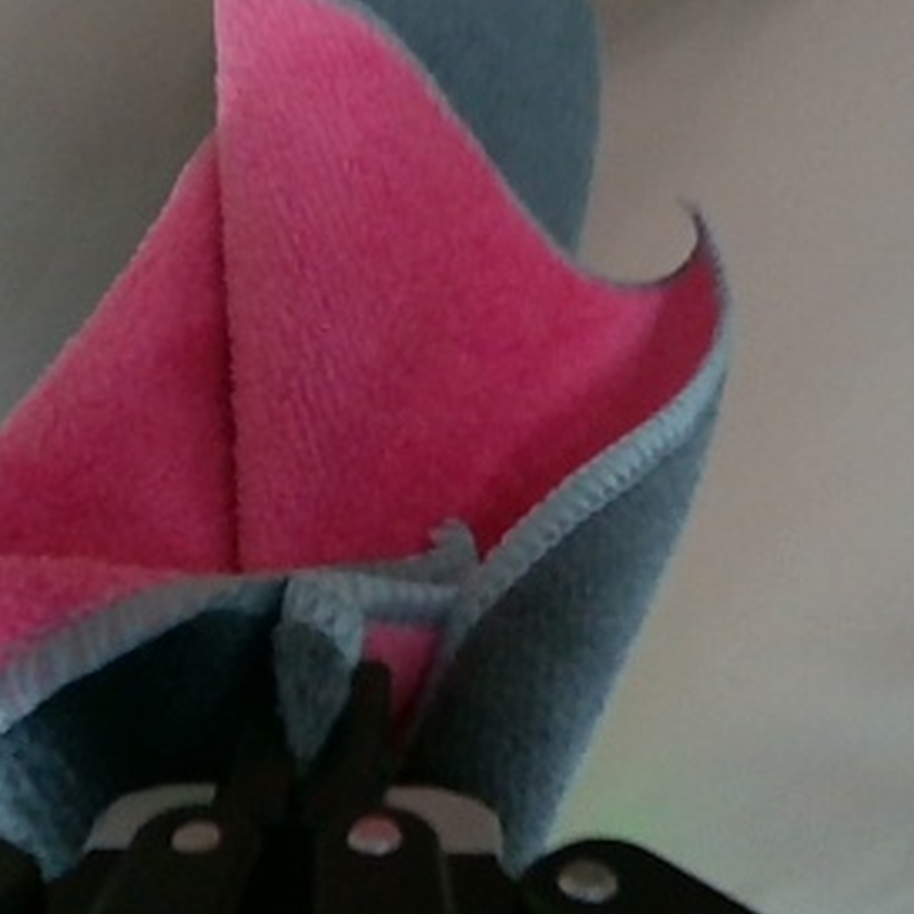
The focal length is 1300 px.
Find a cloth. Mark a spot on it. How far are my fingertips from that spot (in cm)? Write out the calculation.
Where the fingertips would meet: pixel (324, 738), depth ≈ 16.4 cm
Cloth: pixel (353, 426), depth ≈ 16.9 cm
Forward = object depth - fingertip depth = 16.9 - 16.4 = 0.5 cm
Right of the fingertips ≈ 0.3 cm
Down from the fingertips ≈ -3.9 cm
Total distance = √(forward² + right² + down²) = √(0.5² + 0.3² + (-3.9)²) = 3.9 cm
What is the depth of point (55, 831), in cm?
13.9
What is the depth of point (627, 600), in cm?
15.6
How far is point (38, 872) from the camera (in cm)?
11.5
